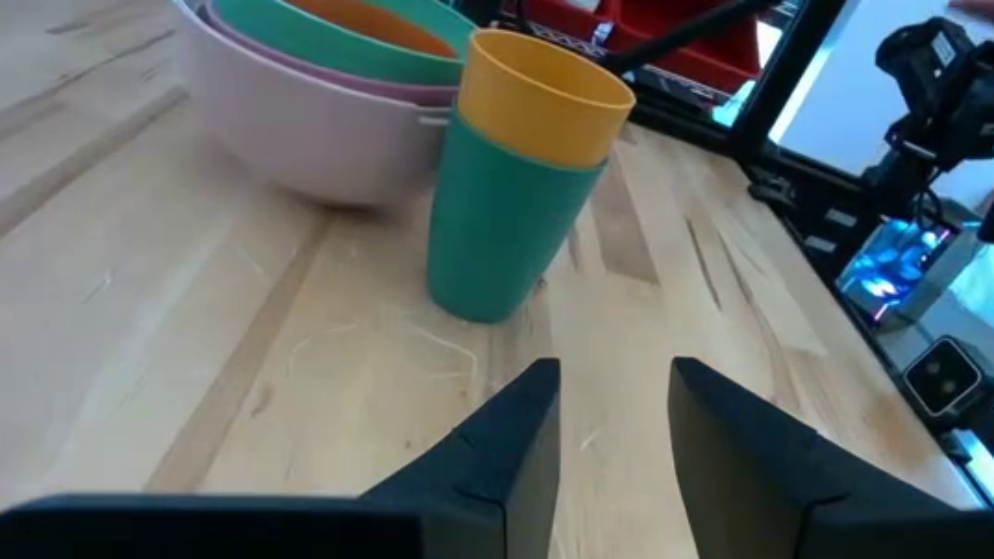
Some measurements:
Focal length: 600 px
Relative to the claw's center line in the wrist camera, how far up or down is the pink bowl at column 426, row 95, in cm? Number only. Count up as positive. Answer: 4.4
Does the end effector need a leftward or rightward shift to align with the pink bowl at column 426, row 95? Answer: left
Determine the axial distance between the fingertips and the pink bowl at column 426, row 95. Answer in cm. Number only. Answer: 21.4
